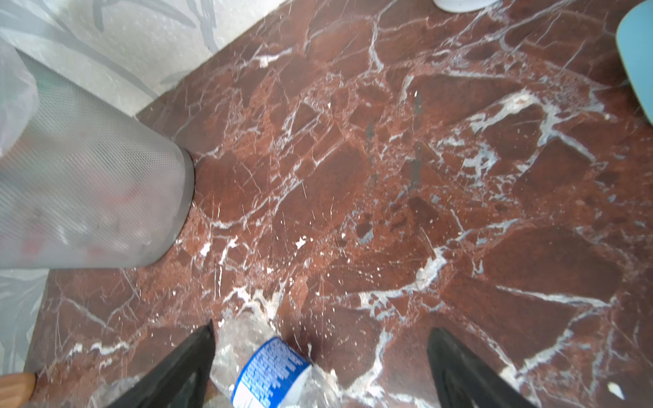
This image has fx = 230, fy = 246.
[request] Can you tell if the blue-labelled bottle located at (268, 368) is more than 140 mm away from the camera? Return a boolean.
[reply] True
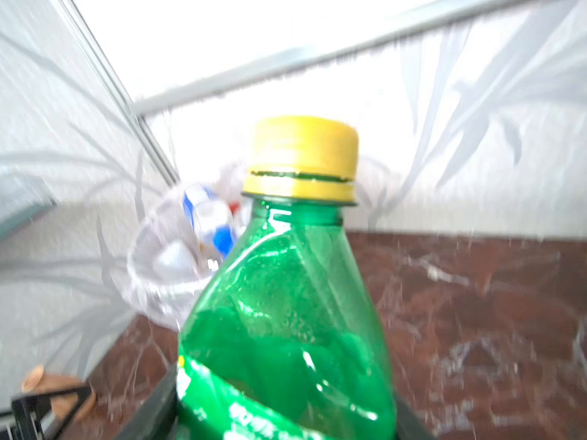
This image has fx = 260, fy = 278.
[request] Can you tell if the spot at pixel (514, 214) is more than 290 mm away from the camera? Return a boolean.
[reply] True
